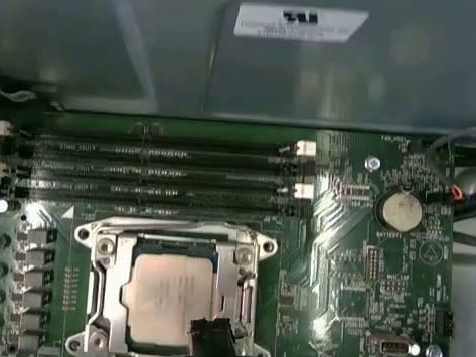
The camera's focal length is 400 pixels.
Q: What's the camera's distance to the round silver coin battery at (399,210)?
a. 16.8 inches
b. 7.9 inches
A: b
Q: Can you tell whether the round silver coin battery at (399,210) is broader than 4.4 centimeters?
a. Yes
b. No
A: b
